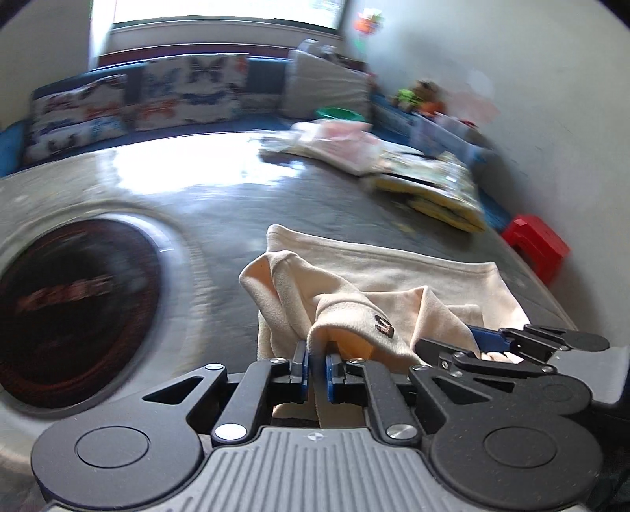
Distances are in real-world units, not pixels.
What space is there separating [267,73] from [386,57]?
39.25 inches

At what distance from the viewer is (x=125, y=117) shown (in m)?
1.168

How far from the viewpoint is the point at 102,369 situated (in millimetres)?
165

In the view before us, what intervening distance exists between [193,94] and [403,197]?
4.848 ft

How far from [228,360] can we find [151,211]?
0.209 meters

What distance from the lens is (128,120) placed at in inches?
46.57

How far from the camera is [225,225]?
300mm

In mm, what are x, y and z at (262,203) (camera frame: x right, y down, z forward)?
(-66, -88, 341)

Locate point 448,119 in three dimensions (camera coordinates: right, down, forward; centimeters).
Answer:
(69.3, -83.8, 128.5)

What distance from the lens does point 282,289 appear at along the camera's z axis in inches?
6.82

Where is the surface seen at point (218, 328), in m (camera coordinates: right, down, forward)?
(-0.076, 0.039, 0.214)

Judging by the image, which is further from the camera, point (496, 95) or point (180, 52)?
point (180, 52)

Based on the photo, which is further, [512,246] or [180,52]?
[180,52]

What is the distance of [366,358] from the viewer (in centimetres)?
13.6

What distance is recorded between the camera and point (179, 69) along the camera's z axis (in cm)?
118.0

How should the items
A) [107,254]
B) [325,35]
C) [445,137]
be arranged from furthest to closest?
[325,35]
[445,137]
[107,254]

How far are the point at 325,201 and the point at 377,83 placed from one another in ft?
7.091

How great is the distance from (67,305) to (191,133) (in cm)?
136.0

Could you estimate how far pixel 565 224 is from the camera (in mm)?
1052

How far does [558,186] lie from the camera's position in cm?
104.2

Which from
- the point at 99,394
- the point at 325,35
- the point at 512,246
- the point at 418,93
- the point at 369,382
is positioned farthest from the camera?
the point at 325,35

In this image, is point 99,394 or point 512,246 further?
point 512,246

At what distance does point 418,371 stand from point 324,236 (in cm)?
24.1
